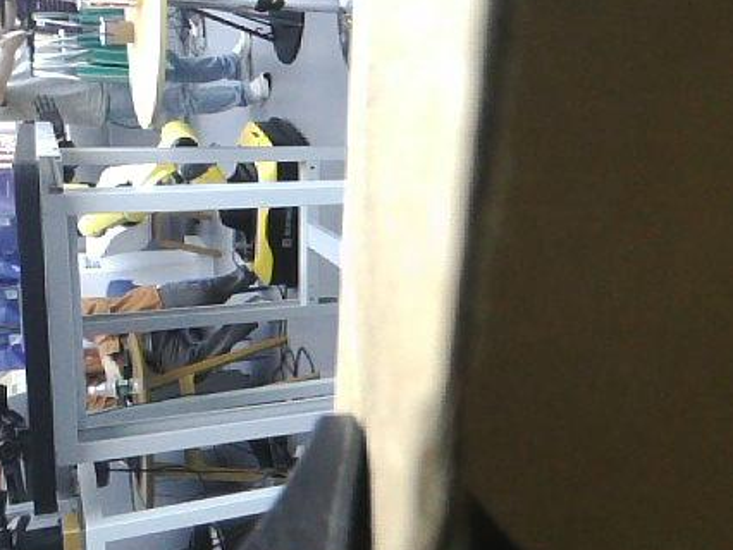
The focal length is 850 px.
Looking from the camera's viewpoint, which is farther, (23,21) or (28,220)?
(23,21)

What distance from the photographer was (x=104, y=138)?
336.4cm

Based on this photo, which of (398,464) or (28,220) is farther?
(28,220)

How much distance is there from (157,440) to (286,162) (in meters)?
1.495

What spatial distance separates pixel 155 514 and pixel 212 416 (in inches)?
10.80

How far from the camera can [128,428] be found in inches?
80.45

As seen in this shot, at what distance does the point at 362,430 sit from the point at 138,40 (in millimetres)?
2618

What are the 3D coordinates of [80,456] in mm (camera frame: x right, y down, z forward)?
(-629, 399, 1890)

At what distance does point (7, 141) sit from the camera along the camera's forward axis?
2.309 m

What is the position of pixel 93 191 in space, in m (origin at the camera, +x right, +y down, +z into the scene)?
(-0.568, -0.175, 1.773)

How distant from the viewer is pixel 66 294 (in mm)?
1790

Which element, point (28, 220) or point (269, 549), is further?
point (28, 220)

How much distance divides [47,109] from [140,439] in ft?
5.823

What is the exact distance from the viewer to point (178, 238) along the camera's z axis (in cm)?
474.6

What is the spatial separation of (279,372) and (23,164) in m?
2.254

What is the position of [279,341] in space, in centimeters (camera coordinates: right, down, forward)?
(-37.1, 28.3, 364.0)

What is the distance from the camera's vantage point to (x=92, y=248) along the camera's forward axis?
413.1cm

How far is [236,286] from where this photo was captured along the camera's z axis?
3.752m

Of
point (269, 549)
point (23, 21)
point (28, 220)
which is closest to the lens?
point (269, 549)

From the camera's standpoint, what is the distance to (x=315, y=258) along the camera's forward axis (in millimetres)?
3324

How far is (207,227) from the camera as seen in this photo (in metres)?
4.729

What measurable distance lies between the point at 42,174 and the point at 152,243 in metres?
3.009

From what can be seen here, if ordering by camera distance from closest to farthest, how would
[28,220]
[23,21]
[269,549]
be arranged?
1. [269,549]
2. [28,220]
3. [23,21]
